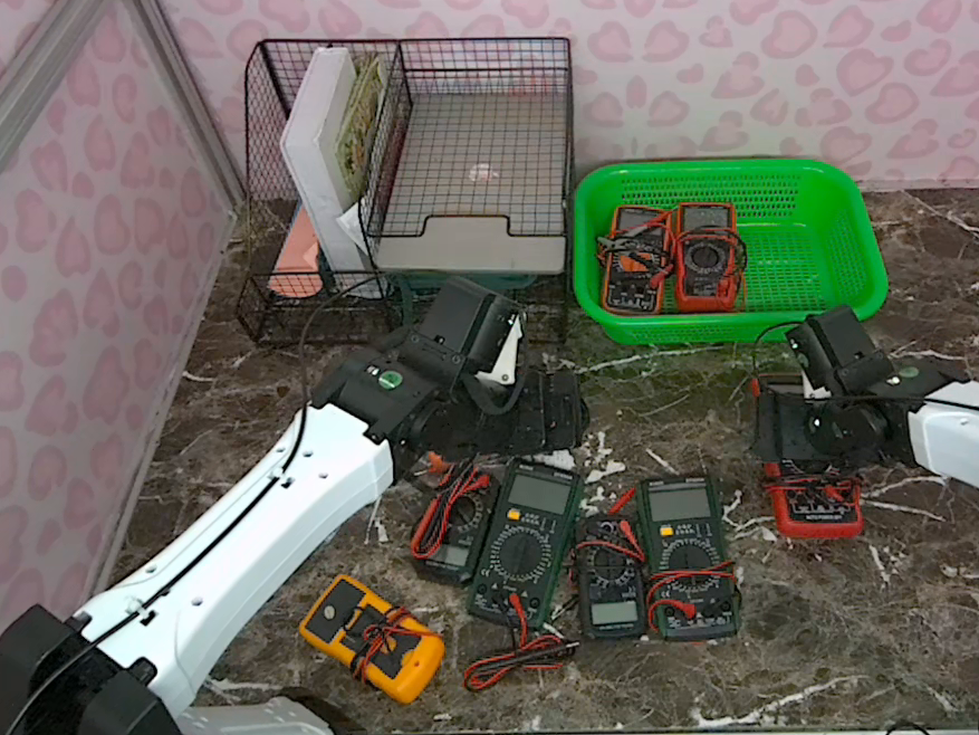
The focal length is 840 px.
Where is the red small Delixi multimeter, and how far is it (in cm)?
(706, 235), 109.6 cm
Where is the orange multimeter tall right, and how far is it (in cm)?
(637, 246), 109.8 cm
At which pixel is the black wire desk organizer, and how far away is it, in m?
(362, 161), 1.000 m
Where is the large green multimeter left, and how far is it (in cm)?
(526, 547), 87.0 cm
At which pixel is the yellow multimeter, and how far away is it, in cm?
(391, 650), 78.7 cm
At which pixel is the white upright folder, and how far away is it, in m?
(333, 139), 0.965 m
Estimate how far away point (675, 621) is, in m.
0.813
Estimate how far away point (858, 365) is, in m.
0.718
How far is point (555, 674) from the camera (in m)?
0.815
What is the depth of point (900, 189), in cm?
124.7
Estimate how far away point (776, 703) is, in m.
0.799
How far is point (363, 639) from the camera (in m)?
0.798
